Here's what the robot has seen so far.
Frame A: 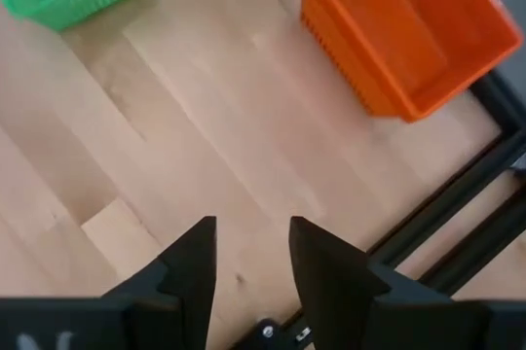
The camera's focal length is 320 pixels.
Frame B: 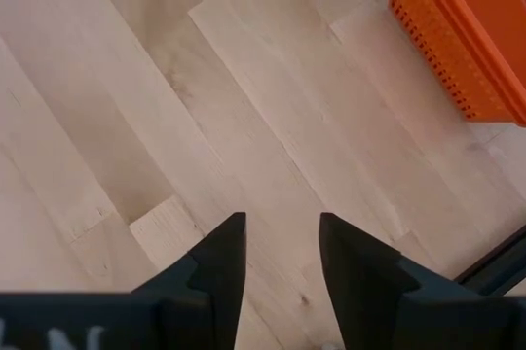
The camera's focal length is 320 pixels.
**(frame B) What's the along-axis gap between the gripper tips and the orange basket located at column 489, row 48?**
0.119 m.

